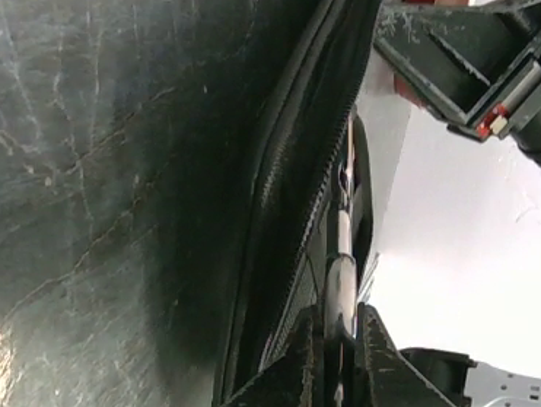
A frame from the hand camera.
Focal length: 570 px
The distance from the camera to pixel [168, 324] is 19.5 centimeters.
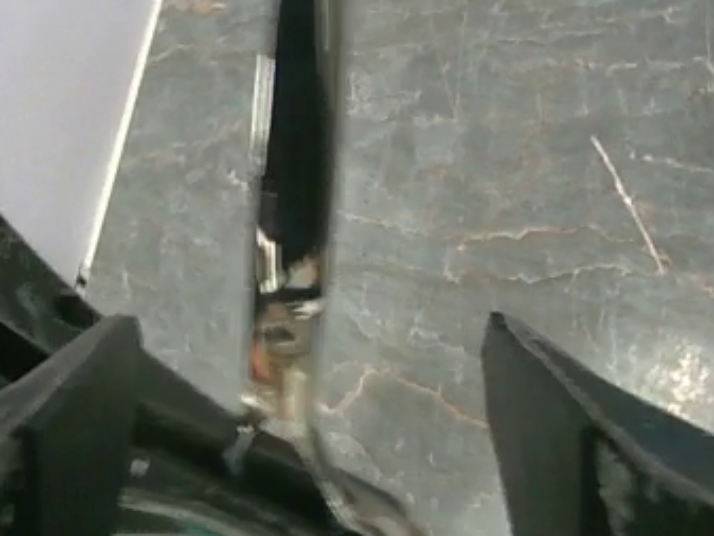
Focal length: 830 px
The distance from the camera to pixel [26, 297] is 16.1 centimeters.
